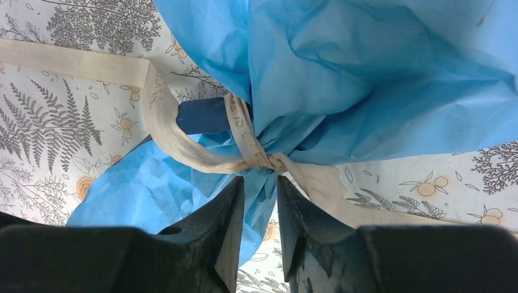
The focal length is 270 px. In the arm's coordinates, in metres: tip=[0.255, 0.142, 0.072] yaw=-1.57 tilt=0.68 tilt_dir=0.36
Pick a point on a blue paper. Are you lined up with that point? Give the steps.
Blue paper: pixel (374, 79)
Where the gripper would land if it went straight down: (260, 181)
Gap right in the image ≈ 0.054 m
Gap up in the image ≈ 0.056 m
Image right, in the arm's axes = (cos(yaw), sin(yaw)) = (cos(-1.57), sin(-1.57)) = (0.001, -1.000)
Image up, in the arm's axes = (-sin(yaw), cos(yaw)) = (1.000, 0.001)
Move = gap right × image right + gap up × image up = 0.054 × (0.001, -1.000) + 0.056 × (1.000, 0.001) = (0.056, -0.054) m
Goal = tip + move = (0.255, 0.142) + (0.056, -0.054) = (0.311, 0.088) m
Length of the move = √(0.056² + (-0.054)²) = 0.078 m
Lined up (within 0.02 m)? 0.078 ≥ 0.02, so no
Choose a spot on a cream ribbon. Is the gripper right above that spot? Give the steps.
Cream ribbon: pixel (124, 70)
Where the gripper would land if it went straight down: (260, 181)
Gap right in the image ≈ -0.145 m
Gap up in the image ≈ 0.066 m
Image right, in the arm's axes = (cos(yaw), sin(yaw)) = (cos(-1.57), sin(-1.57)) = (0.001, -1.000)
Image up, in the arm's axes = (-sin(yaw), cos(yaw)) = (1.000, 0.001)
Move = gap right × image right + gap up × image up = -0.145 × (0.001, -1.000) + 0.066 × (1.000, 0.001) = (0.066, 0.145) m
Goal = tip + move = (0.255, 0.142) + (0.066, 0.145) = (0.321, 0.287) m
Length of the move = √(0.066² + 0.145²) = 0.159 m
Lined up (within 0.02 m)? 0.159 ≥ 0.02, so no
